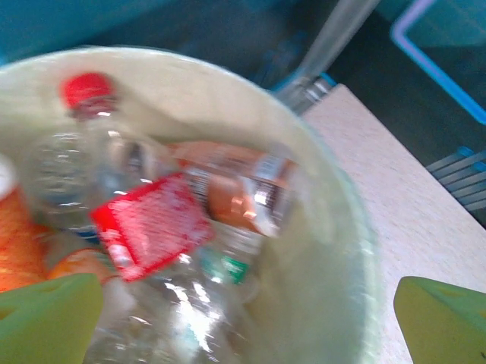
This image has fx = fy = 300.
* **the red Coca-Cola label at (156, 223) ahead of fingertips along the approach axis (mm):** 65
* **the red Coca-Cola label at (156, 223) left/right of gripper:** left
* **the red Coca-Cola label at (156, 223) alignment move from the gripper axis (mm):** left: 50, down: 21
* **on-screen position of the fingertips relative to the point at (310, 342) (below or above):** above
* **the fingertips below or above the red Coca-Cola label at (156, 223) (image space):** below
